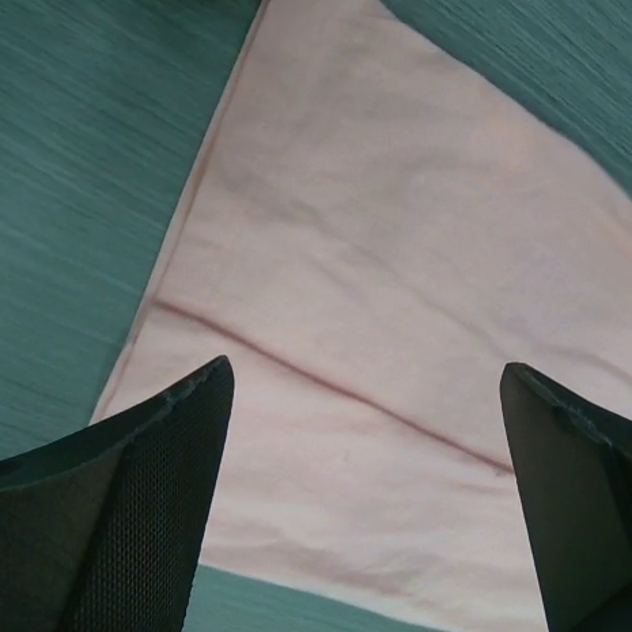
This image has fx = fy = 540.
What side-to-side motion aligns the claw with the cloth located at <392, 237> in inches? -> right 0.4 in
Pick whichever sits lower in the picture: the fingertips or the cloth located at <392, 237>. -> the fingertips
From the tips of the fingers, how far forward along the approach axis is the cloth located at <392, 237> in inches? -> 5.0 in
